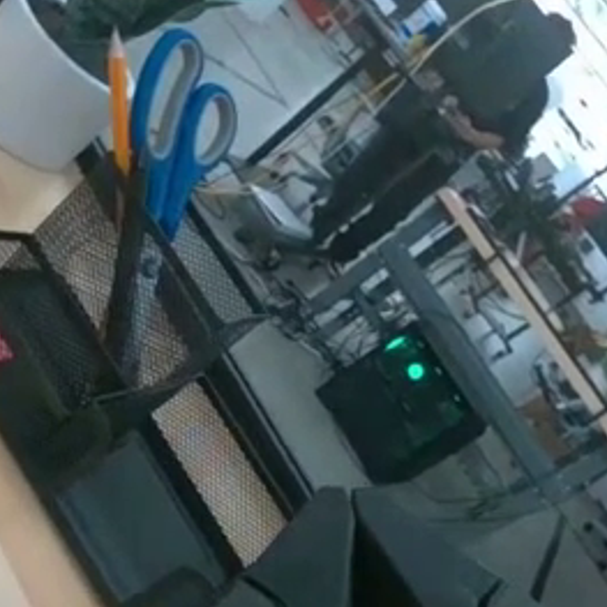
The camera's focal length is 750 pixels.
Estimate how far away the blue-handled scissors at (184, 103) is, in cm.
35.9
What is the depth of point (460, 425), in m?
2.77
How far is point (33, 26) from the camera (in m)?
0.44
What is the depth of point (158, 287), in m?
0.36
